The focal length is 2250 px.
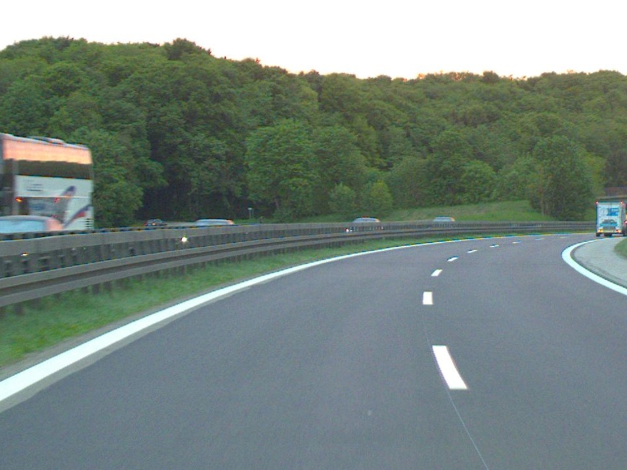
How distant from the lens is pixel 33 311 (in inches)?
1101

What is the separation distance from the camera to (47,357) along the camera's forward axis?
22432 millimetres

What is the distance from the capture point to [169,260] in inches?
1527

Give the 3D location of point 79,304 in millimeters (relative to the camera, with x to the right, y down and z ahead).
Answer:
(-3143, 932, 30313)

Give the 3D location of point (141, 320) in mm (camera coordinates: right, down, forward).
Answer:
(-2255, 1118, 29482)

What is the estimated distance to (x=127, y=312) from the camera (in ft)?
99.2

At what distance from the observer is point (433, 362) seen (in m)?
22.3

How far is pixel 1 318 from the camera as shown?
25514 mm

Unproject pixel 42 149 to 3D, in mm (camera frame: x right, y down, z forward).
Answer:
(-7898, -2481, 65655)

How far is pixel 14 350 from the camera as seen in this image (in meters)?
22.1

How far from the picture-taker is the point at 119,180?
254ft

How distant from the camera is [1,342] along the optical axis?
2301 centimetres
